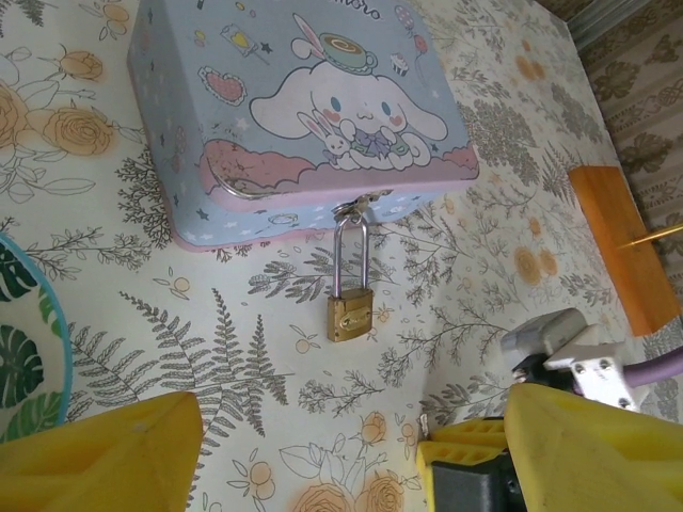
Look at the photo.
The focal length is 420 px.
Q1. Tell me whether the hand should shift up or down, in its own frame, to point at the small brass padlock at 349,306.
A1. It's down in the gripper's frame.

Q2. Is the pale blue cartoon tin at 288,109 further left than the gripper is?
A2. Yes

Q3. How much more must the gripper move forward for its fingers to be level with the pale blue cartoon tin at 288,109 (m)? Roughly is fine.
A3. That'd be 0.13m.

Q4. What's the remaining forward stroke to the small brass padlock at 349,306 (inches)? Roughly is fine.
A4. That'd be 5in.

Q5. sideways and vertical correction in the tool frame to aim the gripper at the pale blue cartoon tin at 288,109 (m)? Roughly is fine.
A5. Move 0.03m left and 0.05m up.

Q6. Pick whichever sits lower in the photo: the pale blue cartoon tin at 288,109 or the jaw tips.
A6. The jaw tips are lower in the photo.

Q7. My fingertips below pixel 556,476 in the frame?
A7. No.

